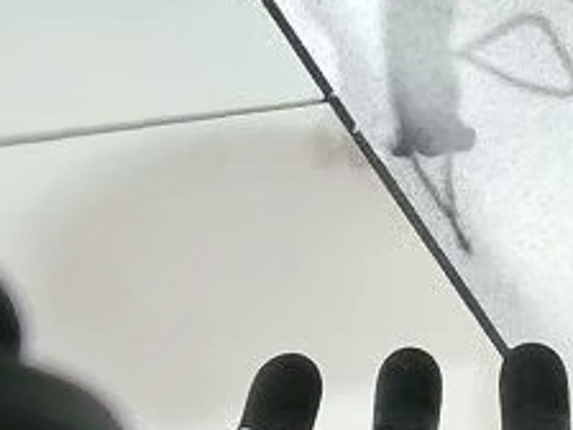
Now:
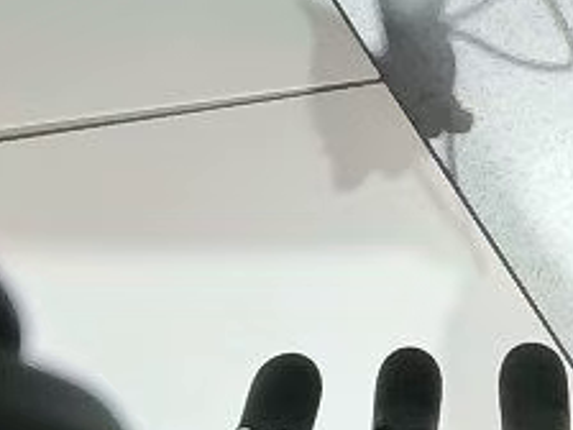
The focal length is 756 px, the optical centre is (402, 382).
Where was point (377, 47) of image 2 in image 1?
[330, 65]
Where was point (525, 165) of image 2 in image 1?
[479, 185]
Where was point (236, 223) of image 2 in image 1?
[149, 245]
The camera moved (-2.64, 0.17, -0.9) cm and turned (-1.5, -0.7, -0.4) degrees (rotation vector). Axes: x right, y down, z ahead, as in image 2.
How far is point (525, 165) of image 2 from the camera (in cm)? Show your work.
In image 1: (479, 185)
Lens distortion: small
With the camera's turn undone = (479, 185) rotated by (1.5, 0.7, 0.4) degrees = (490, 164)
Disparity in x = 490 - 525 = -35 px
Pixels from centre = 490 - 402 = 88 px
Depth = (focal length * move right - pixels from centre * move ahead) / disparity = (756 * (-2.64) - 88 * (-0.9)) / (-35) = (-1995.84 - (-79.2)) / (-35) = -1916.64 / (-35) = 54.8 cm
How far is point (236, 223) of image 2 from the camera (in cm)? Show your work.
In image 1: (149, 245)
Lens distortion: small
With the camera's turn undone = (149, 245) rotated by (1.5, 0.7, 0.4) degrees = (159, 223)
Disparity in x = 159 - 236 = -77 px
Pixels from centre = 159 - 402 = -243 px
Depth = (focal length * move right - pixels from centre * move ahead) / disparity = (756 * (-2.64) - (-243) * (-0.9)) / (-77) = (-1995.84 - 218.7) / (-77) = -2214.54 / (-77) = 28.8 cm
